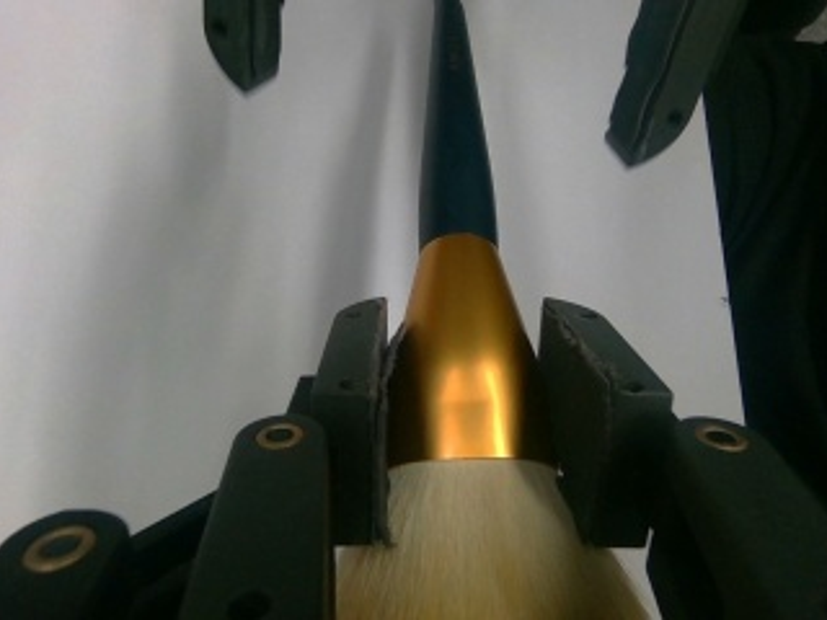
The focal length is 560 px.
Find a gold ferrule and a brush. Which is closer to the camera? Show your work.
Gold ferrule: at (463, 381), depth ~ 8.6 cm
Brush: at (487, 559), depth ~ 6.4 cm
Comparison: 6.4 < 8.6
Closer to the camera: brush
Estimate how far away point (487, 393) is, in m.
0.085
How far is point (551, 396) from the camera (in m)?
0.085
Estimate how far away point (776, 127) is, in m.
0.333
